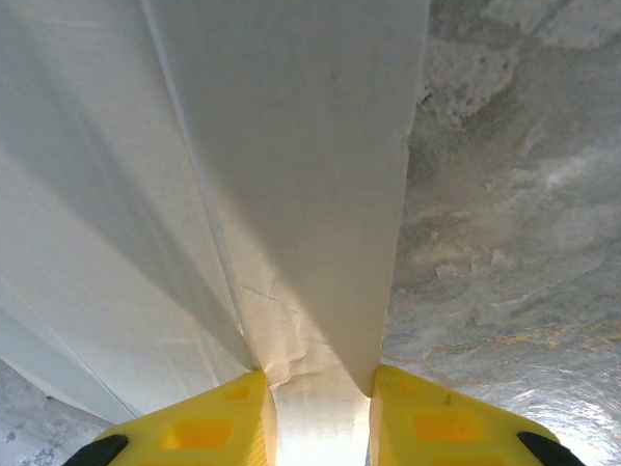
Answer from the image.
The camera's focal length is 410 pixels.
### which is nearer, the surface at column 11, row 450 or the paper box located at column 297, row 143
paper box located at column 297, row 143

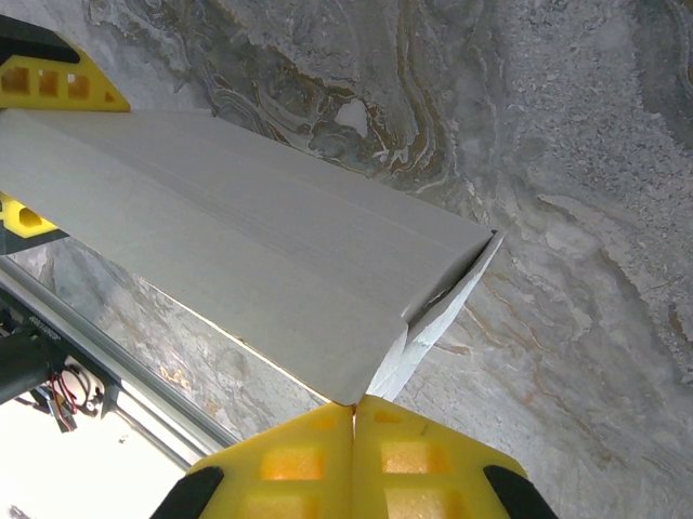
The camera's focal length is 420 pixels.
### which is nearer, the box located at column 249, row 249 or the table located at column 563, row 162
box

